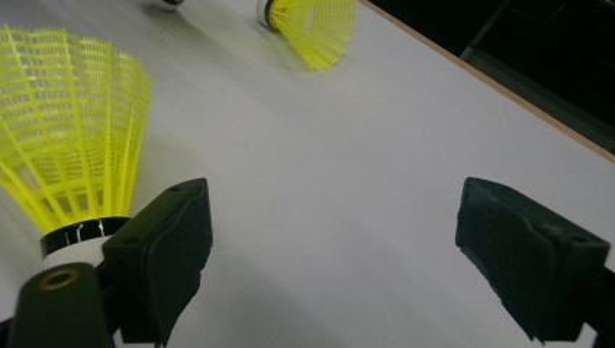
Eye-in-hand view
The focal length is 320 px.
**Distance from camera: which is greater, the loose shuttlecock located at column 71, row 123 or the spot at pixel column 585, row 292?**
the loose shuttlecock located at column 71, row 123

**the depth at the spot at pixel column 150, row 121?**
0.165 m

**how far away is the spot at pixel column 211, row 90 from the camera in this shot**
0.198 m

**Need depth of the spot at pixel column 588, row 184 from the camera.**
0.281 m

